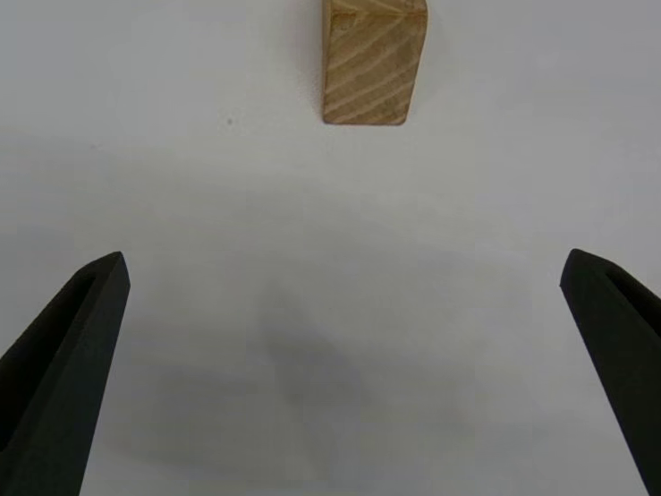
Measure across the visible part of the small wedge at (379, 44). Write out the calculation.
Actual size ≈ 2.6 cm
Edges: (322, 44), (423, 45)
Size in pixels = √((423 − 322)² + (45 − 44)²) = 101 px
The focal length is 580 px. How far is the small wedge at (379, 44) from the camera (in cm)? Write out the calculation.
Distance from the camera = focal length × actual size / size in pixels = 580 × 2.6 / 101 = 14.9 cm
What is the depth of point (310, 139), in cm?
16.9
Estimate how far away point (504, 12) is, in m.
0.167
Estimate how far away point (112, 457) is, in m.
0.181
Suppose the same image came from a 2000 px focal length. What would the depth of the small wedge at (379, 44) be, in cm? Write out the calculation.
Distance from the camera = focal length × actual size / size in pixels = 2000 × 2.6 / 101 = 51.5 cm
